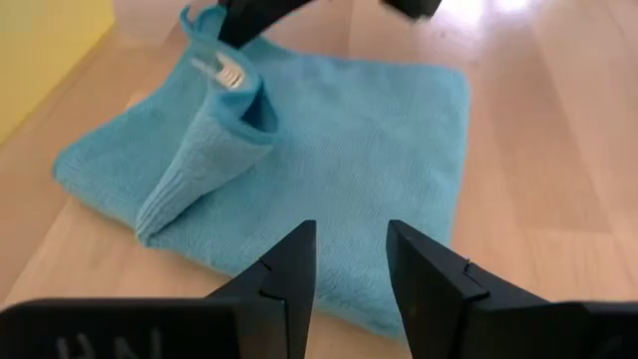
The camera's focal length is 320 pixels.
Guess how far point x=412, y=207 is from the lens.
around 15.9 cm
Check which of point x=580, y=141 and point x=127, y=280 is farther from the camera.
point x=580, y=141
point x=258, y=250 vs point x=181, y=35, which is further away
point x=181, y=35
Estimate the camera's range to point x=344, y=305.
around 13.3 cm
